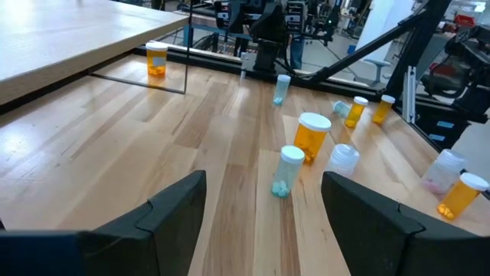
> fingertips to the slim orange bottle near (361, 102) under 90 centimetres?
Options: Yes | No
Yes
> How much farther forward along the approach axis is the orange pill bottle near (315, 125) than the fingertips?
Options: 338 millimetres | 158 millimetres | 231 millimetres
231 millimetres
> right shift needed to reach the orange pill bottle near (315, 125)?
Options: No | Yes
Yes
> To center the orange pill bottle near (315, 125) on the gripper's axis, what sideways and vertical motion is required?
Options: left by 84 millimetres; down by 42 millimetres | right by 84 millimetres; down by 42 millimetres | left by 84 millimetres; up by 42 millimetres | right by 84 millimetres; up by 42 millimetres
right by 84 millimetres; down by 42 millimetres
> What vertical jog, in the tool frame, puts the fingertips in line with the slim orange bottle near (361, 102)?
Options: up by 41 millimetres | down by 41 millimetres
down by 41 millimetres
